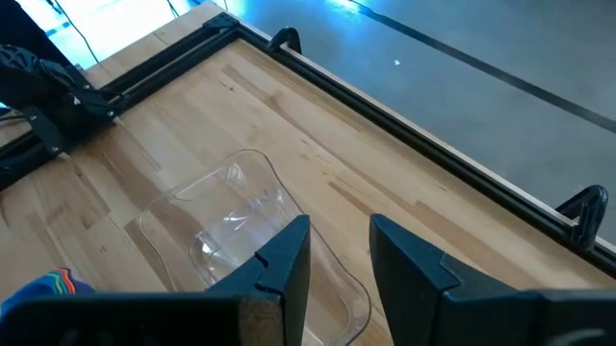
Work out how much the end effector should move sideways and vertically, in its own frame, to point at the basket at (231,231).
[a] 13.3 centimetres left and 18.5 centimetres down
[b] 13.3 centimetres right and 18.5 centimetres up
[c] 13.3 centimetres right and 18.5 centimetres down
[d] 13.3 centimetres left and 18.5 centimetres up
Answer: [a] 13.3 centimetres left and 18.5 centimetres down
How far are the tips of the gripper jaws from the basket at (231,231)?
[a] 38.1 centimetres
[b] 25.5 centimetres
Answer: [a] 38.1 centimetres
